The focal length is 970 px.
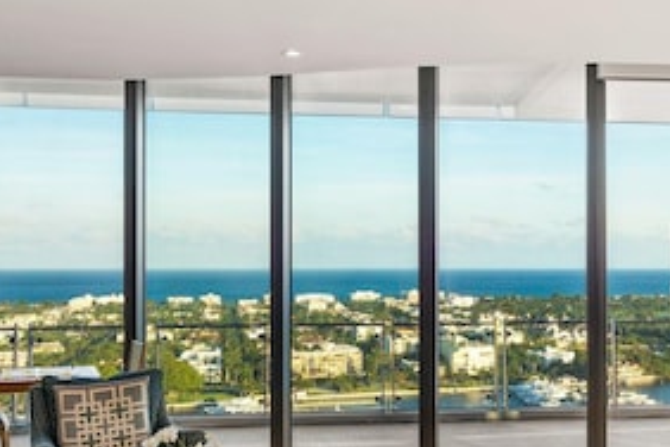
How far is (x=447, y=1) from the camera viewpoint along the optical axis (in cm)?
466

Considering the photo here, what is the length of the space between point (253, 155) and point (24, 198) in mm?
1755

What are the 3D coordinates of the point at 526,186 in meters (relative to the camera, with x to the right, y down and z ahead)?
(1.31, -0.25, 6.52)

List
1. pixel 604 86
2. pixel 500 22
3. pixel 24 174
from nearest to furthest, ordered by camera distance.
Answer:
pixel 500 22
pixel 604 86
pixel 24 174

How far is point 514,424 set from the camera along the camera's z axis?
21.5ft

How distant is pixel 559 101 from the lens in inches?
254

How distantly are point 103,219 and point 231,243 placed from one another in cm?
102

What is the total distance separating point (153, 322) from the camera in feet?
24.8

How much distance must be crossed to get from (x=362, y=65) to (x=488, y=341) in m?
2.06

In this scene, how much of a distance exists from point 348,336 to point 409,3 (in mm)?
2934

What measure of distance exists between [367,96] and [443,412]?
2.30 meters

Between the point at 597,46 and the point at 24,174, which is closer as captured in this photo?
the point at 597,46

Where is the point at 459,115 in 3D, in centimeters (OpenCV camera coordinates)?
(87, -75, 668)

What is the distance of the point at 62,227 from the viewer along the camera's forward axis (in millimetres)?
7667

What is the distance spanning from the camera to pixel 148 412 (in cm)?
526

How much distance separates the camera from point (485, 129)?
663 cm

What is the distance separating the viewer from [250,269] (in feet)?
23.9

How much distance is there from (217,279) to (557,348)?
8.44 ft

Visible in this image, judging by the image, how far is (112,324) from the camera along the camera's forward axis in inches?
301

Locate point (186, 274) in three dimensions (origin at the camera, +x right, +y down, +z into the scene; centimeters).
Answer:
(-108, 39, 746)

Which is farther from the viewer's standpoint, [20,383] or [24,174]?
[24,174]

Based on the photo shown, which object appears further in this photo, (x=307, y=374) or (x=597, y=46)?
(x=307, y=374)

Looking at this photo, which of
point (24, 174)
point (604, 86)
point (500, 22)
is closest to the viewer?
point (500, 22)
